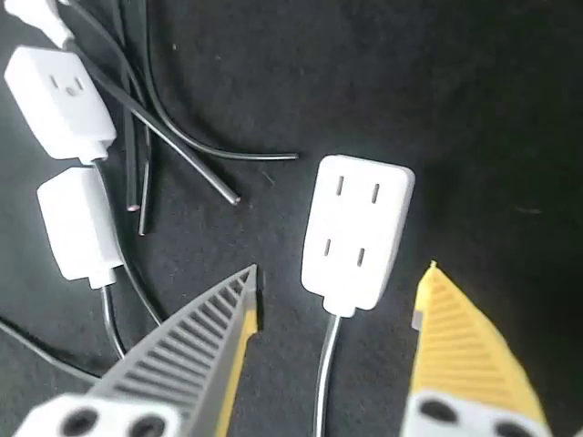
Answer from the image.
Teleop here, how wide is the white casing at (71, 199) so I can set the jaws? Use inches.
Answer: I'd estimate 1.1 inches.
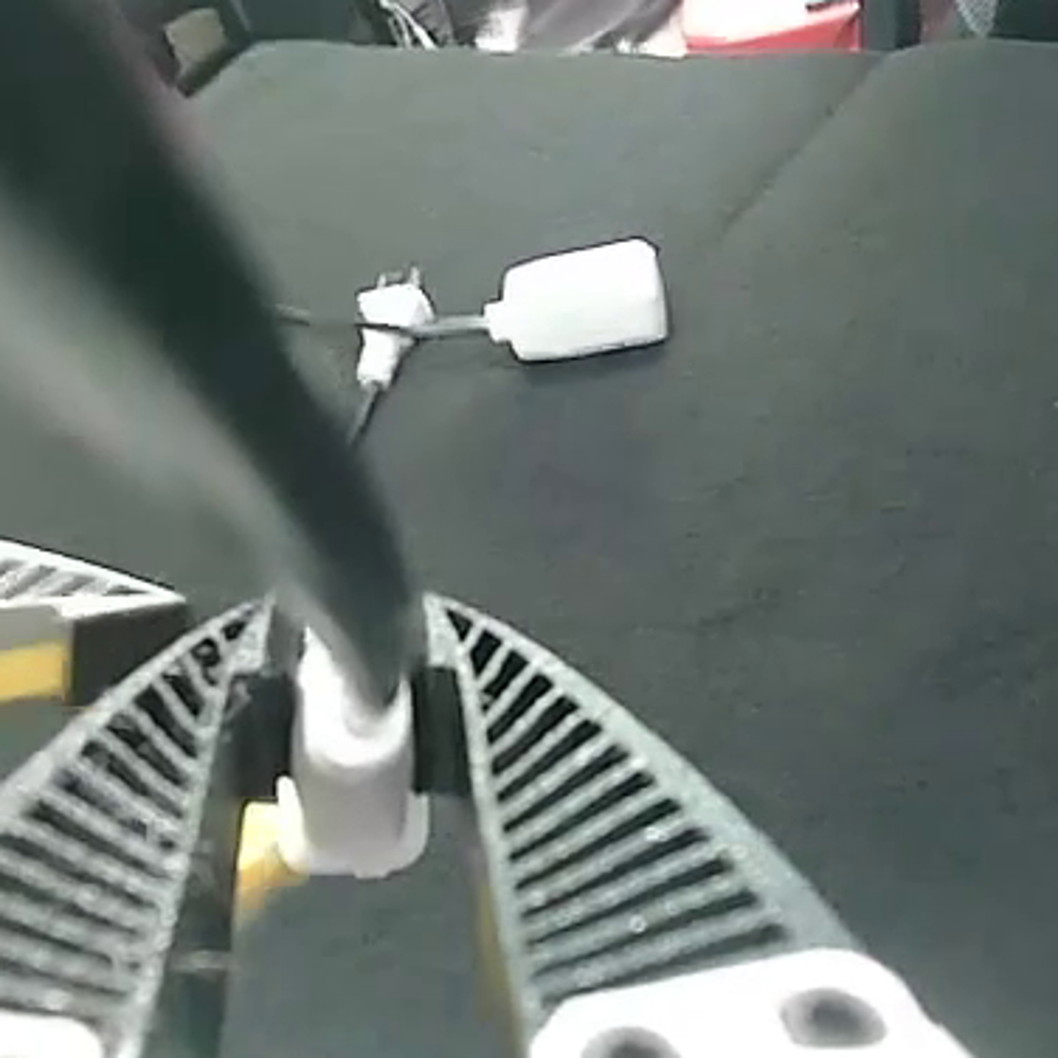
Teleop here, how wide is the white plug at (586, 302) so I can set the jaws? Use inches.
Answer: I'd estimate 1.3 inches.
